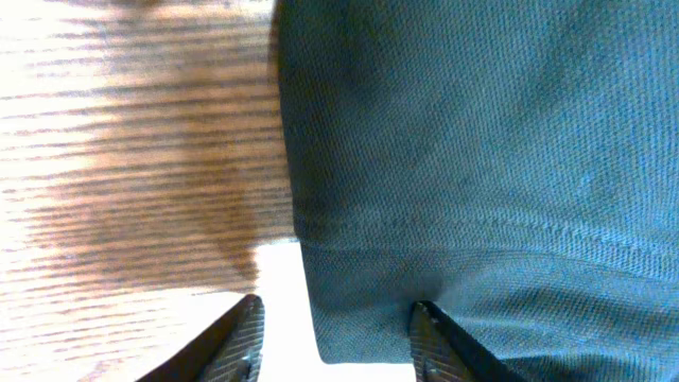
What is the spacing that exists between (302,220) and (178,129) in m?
0.037

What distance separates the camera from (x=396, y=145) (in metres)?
0.081

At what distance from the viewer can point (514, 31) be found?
7.2 centimetres

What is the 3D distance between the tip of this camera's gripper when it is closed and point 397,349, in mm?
25

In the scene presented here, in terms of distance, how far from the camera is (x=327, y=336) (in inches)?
4.00

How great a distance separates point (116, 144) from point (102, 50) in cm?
2.1

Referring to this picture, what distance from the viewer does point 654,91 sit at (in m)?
0.075

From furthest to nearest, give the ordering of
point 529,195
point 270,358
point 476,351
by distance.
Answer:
point 270,358
point 529,195
point 476,351

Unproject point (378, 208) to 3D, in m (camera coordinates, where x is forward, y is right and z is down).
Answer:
(0.085, 0.009, 0.004)

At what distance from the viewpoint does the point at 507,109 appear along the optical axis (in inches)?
3.10

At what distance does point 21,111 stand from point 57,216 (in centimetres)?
2.6

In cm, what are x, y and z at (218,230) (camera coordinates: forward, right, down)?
(9.3, -3.3, 1.0)

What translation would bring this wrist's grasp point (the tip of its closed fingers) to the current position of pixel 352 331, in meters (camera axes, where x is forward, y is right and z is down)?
(0.005, 0.004, 0.007)

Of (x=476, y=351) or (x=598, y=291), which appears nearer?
(x=476, y=351)

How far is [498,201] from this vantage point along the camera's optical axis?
0.086 meters

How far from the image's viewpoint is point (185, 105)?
0.080 meters

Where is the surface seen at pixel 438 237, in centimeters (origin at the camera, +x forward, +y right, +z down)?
(8.7, 2.5, 1.1)

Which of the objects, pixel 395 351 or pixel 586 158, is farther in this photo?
pixel 395 351

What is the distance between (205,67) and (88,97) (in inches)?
1.06

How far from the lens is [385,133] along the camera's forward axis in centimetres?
8.0

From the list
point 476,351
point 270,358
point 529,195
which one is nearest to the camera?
point 476,351

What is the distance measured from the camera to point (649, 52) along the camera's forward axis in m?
0.072

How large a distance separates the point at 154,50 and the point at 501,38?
0.246 feet

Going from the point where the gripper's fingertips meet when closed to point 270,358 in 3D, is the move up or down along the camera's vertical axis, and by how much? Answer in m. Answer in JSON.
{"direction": "down", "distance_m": 0.021}

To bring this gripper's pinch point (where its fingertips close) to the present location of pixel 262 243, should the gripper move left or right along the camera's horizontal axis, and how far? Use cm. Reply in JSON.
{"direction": "left", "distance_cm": 2.1}

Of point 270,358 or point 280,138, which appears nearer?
point 280,138

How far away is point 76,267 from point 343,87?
8.5 centimetres
